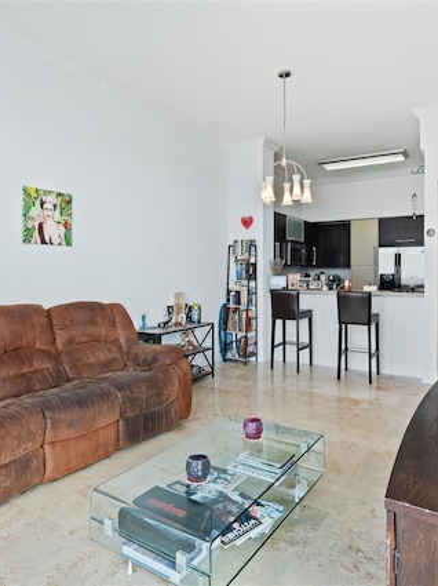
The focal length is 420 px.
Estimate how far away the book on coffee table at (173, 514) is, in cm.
170.3
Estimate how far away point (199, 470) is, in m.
1.89
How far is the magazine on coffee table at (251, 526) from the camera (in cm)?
187.4
